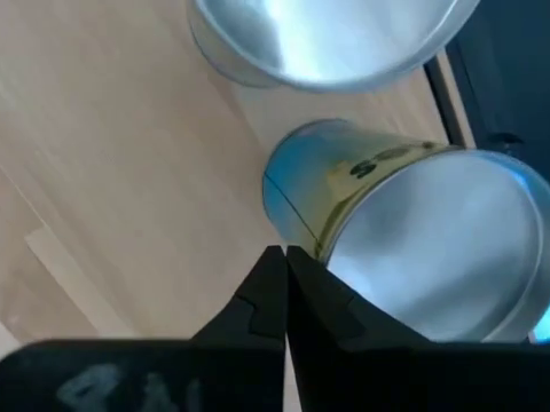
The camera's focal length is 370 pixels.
Prompt: How far does the spot at 338,234 sit from the spot at 105,326 (meters)? Use a full sentence.
Response: Taking depth into account, the spot at 105,326 and the spot at 338,234 are 0.197 m apart.

Prompt: What's the distance to the spot at 22,52 from the camera position (meters)? Use a full sentence.
Response: The spot at 22,52 has a depth from the camera of 0.149 m.

Prompt: Can you tell if the spot at 307,164 is more than 0.4 m away from the camera?
Response: No.

